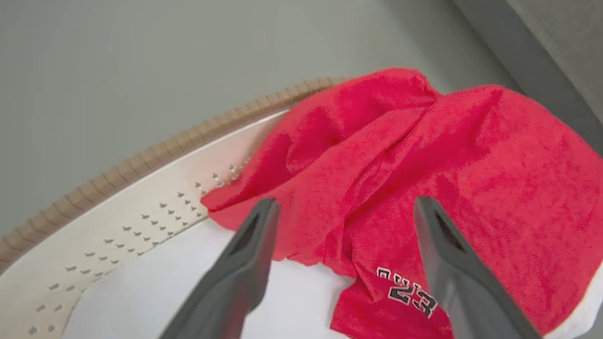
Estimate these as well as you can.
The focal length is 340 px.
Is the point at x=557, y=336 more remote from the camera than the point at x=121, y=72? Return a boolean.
false
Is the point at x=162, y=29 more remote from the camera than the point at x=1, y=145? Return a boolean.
true
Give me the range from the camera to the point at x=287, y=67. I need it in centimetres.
39.0 centimeters
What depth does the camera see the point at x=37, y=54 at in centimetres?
36.2 centimeters
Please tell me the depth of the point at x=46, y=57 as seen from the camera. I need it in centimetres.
36.2 centimeters
